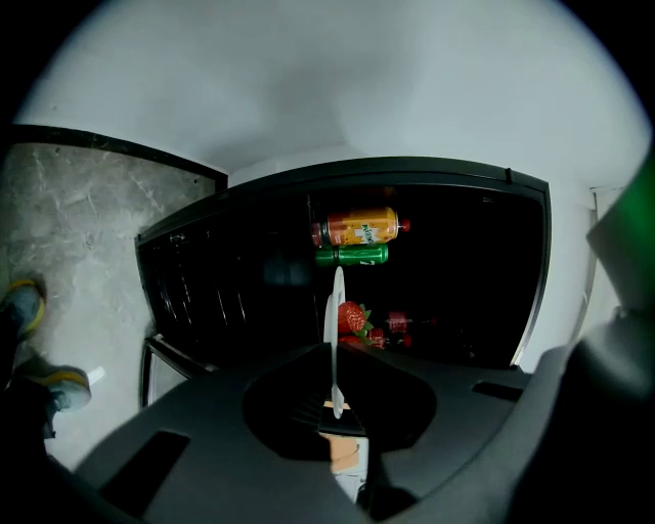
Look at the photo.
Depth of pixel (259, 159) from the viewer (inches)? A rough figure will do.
~23 in
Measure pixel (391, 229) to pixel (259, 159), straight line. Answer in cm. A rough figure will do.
~69 cm
